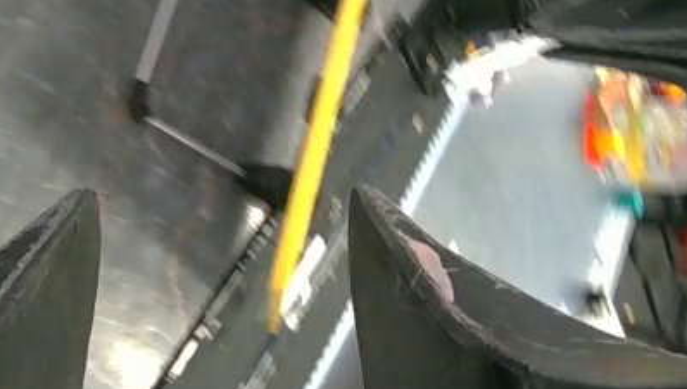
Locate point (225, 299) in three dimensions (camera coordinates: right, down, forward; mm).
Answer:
(-79, 68, 493)

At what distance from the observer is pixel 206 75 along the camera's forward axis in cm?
46.8

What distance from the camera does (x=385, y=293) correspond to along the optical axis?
0.113 metres

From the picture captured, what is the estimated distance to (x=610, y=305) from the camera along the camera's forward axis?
39.75 inches

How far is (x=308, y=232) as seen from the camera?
55.9 cm

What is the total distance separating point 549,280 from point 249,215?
1.691 feet

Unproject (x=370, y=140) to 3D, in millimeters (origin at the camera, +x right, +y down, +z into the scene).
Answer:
(20, -45, 619)

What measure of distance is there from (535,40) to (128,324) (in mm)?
273

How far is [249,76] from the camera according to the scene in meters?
0.500

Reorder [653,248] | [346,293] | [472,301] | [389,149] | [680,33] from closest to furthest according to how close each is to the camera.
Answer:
[472,301] → [680,33] → [346,293] → [389,149] → [653,248]

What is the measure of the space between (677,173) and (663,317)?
11.927 ft

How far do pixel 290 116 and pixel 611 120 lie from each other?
0.618m

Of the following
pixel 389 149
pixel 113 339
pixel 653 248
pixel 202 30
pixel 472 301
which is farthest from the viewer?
pixel 653 248

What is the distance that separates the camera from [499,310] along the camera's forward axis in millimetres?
92

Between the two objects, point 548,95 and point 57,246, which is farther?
point 548,95

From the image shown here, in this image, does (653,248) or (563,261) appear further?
(653,248)

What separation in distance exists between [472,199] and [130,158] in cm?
42.1

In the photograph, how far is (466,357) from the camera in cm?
7.6

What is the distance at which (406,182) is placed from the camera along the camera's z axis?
0.665 metres

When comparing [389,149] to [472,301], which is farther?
[389,149]

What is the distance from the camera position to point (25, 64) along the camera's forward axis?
0.365 metres

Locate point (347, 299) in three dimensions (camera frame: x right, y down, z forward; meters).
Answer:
(0.001, 0.080, 0.599)

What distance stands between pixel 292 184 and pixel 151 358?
14.5cm
